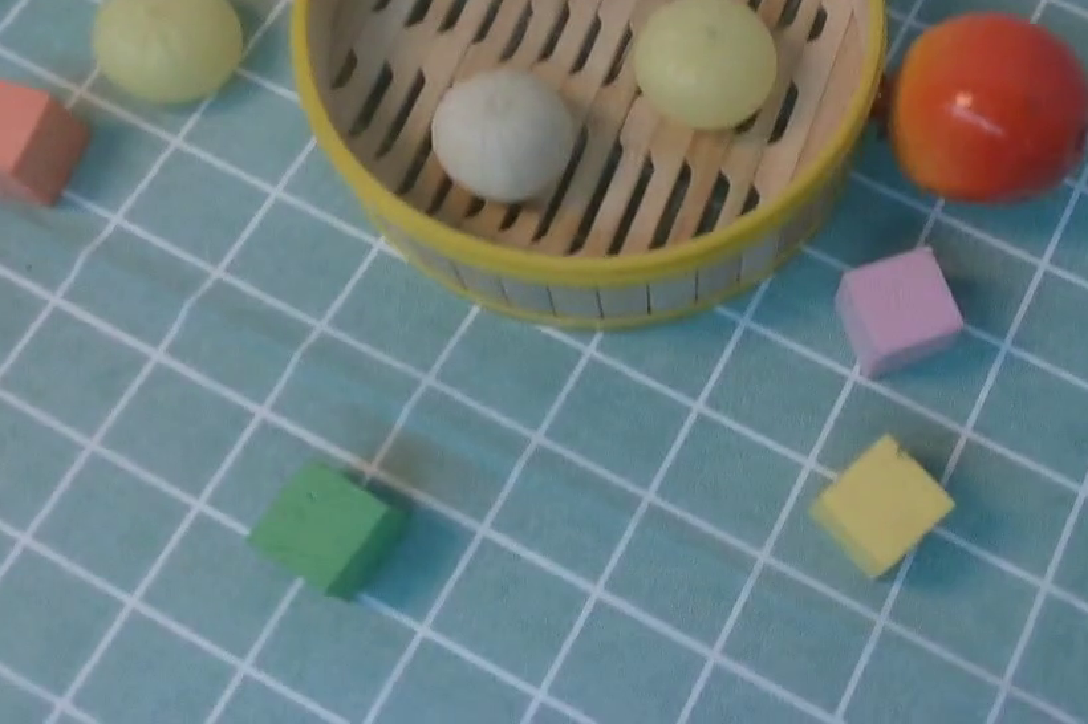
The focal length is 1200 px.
If a card slides sideways across the lens and the small green cube at [327, 533] is still visible after the pink cube at [898, 310] is hidden, which side did the card come from, left or right?

right

If the small green cube at [327, 533] and the pink cube at [898, 310] swapped places, which way would the pink cube at [898, 310] have to move across the image, right or left?

left

If something struck the yellow foam-like cube at [886, 503] on its right as seen in the photo, would the yellow foam-like cube at [886, 503] move toward the middle or the edge of the frame?

the middle

